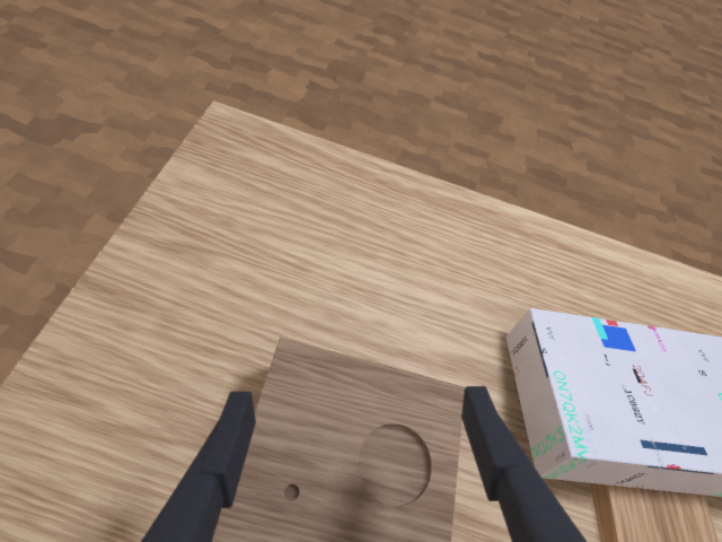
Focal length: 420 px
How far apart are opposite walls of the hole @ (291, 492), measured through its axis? about 0.7 centimeters
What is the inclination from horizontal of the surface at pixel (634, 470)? about 77°
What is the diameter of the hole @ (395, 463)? about 3.7 centimeters
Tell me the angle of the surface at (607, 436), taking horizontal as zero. about 12°
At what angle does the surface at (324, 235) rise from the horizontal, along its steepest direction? about 0°
